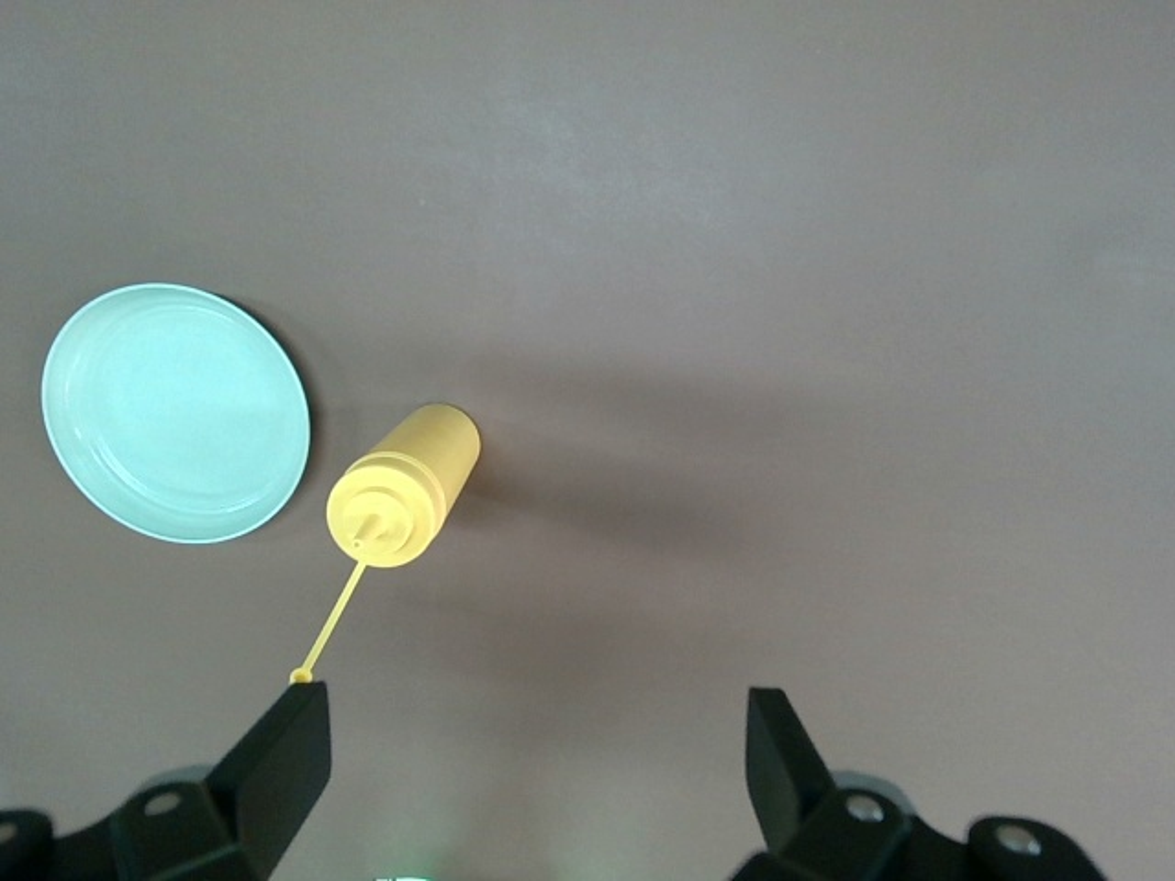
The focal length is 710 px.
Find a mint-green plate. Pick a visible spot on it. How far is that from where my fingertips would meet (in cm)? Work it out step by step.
Where the fingertips would meet: pixel (544, 702), depth ≈ 16.4 cm
Mint-green plate: pixel (173, 402), depth ≈ 54.5 cm
Forward = object depth − fingertip depth = 54.5 − 16.4 = 38.1 cm
Right of the fingertips ≈ -31.2 cm
Down from the fingertips ≈ -9.1 cm
Total distance = √(forward² + right² + down²) = √(38.1² + (-31.2)² + (-9.1)²) = 50.1 cm
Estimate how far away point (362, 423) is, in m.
0.554
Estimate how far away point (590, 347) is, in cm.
53.7
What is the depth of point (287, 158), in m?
0.504
